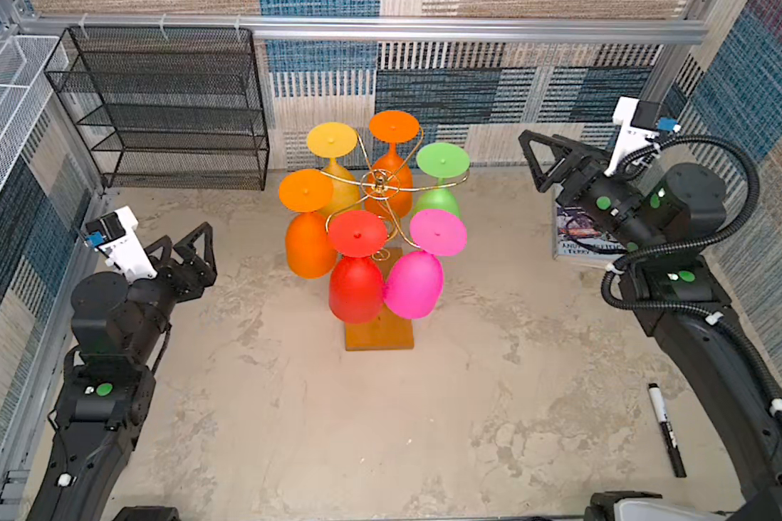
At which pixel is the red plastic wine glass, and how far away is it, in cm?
(356, 288), 75.8 cm
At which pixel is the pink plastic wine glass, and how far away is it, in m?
(413, 292), 0.784 m
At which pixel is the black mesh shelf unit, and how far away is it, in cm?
(152, 107), 112.6 cm
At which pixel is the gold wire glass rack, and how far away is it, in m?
(381, 333), 0.961 m
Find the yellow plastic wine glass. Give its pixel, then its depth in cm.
(332, 140), 80.6 cm
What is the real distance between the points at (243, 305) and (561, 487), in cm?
60.3
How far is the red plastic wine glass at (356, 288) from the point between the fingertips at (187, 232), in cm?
24.6
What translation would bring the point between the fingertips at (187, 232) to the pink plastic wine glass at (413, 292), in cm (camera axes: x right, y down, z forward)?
31.6, 8.7, 4.1
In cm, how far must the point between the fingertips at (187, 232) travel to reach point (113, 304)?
21.6
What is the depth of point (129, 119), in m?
1.147
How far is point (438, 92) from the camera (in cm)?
112.1
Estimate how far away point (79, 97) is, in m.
1.098
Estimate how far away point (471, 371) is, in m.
0.937
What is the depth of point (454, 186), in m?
0.763
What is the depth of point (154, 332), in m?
0.627
